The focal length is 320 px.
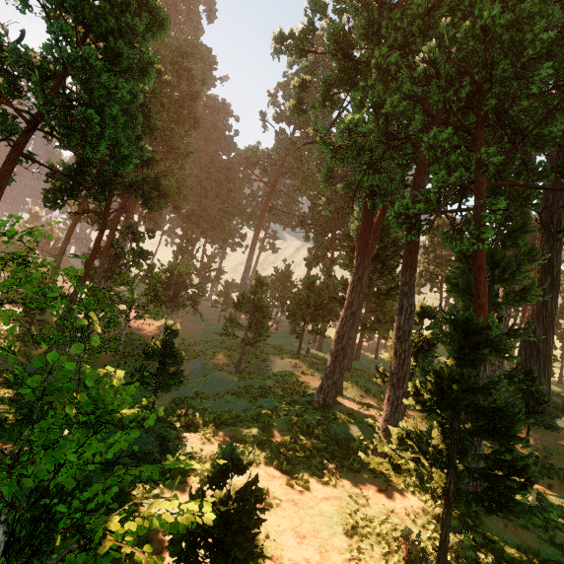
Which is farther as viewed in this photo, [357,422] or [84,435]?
[357,422]

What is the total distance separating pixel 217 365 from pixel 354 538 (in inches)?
791

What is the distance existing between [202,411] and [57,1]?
1838 cm

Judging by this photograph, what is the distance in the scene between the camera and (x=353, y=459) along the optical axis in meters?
12.2

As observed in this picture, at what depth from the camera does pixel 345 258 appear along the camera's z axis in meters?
33.8

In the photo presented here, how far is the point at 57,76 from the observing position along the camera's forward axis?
14.5 m

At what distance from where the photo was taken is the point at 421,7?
498 inches

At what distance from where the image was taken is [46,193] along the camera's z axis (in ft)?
72.1

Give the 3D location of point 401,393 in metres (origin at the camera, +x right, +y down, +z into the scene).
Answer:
(4.54, 4.24, 12.29)

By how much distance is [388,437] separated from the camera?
12.2 m

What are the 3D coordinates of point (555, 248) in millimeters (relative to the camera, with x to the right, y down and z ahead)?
(17592, -2165, 20678)

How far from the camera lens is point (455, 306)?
26.9 ft

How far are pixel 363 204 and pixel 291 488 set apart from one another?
12418 mm

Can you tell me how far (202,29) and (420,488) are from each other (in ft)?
196

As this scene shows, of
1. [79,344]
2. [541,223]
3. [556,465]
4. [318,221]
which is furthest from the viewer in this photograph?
[318,221]

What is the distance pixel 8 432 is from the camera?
35.1 feet

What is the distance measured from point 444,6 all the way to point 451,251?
49147mm

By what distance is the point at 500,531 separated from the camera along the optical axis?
31.9ft

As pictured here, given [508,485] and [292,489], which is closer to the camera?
[508,485]

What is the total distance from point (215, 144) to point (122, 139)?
41874mm

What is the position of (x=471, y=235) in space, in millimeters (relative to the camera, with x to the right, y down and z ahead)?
(6308, -1579, 10613)

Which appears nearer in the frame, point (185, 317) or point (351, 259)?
point (351, 259)

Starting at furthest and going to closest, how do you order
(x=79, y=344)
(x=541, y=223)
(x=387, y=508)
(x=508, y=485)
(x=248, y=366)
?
(x=248, y=366) → (x=541, y=223) → (x=387, y=508) → (x=508, y=485) → (x=79, y=344)
